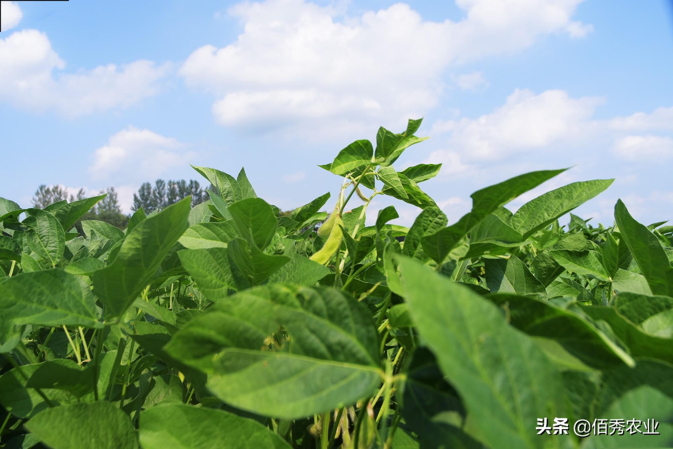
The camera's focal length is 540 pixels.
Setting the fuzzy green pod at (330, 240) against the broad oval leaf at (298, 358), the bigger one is the broad oval leaf.
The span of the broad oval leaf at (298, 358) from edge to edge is 2.6 inches.
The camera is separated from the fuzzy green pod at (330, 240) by 19.8 inches.
